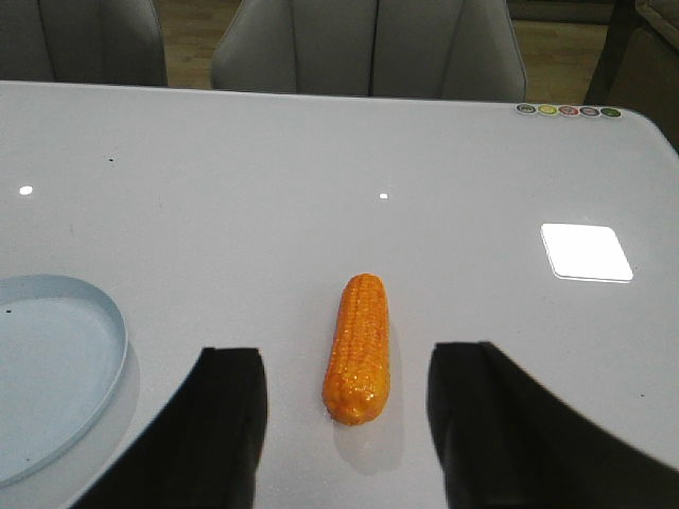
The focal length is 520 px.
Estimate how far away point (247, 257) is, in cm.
49.4
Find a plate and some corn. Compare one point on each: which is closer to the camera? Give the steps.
Plate: at (62, 328), depth ~ 42.6 cm
Corn: at (357, 375), depth ~ 34.9 cm
Depths: 34.9 < 42.6
Closer to the camera: corn
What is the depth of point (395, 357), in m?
0.414
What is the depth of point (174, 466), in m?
0.078
